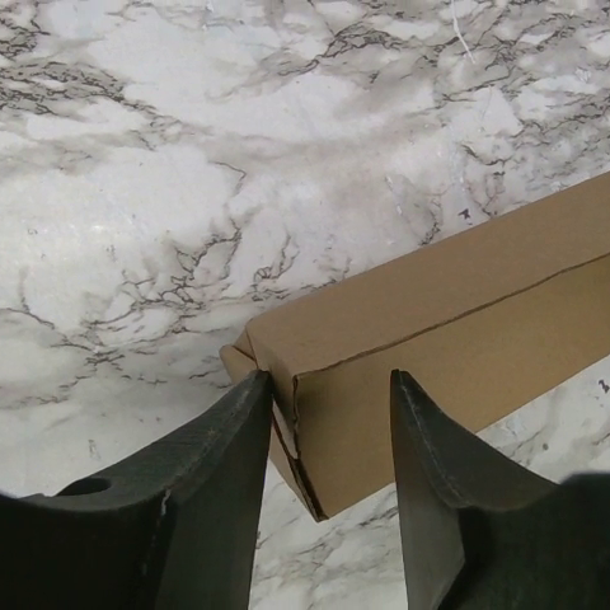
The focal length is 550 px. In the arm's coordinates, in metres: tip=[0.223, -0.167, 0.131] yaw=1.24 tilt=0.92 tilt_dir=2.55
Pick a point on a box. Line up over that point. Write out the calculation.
Box: at (575, 253)
Where the gripper would land: (314, 374)
Error right in the picture ≈ 0.082 m
Error up in the picture ≈ 0.038 m
Picture right, in the arm's axes = (cos(yaw), sin(yaw)) = (cos(1.24), sin(1.24)) = (0.325, 0.946)
Picture up, in the arm's axes = (-sin(yaw), cos(yaw)) = (-0.946, 0.325)
Move = error right * picture right + error up * picture up = 0.082 * (0.325, 0.946) + 0.038 * (-0.946, 0.325) = (-0.009, 0.090) m
Goal = tip + move = (0.223, -0.167) + (-0.009, 0.090) = (0.214, -0.077) m
Distance to move = sqrt((-0.009)^2 + 0.090^2) = 0.090 m
Already lined up (within 0.02 m)? 0.090 >= 0.02, so no
